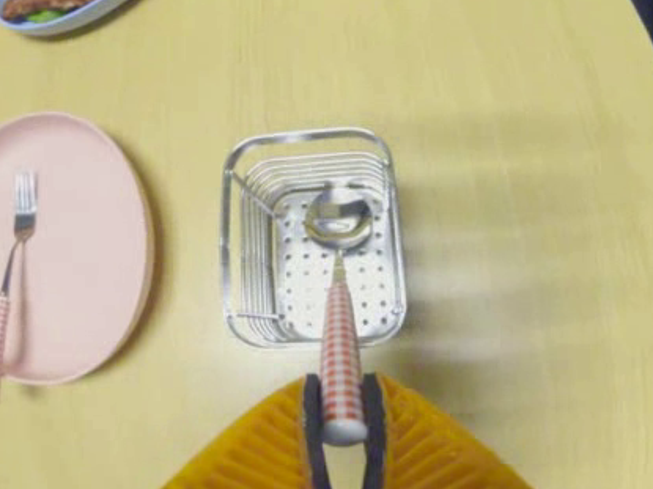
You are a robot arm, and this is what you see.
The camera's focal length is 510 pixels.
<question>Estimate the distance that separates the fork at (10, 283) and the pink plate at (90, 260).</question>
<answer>I'd say 79 mm.</answer>
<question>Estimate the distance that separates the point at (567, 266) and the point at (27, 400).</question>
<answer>I'd say 381 mm.</answer>
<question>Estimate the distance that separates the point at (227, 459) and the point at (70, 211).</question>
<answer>I'd say 283 mm.</answer>
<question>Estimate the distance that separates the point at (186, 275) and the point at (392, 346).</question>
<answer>I'd say 136 mm.</answer>
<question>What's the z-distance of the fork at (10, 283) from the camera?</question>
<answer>The depth is 321 mm.</answer>
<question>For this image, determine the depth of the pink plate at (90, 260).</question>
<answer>It's about 317 mm away.</answer>
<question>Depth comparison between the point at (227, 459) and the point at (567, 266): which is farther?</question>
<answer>That's the point at (567, 266).</answer>
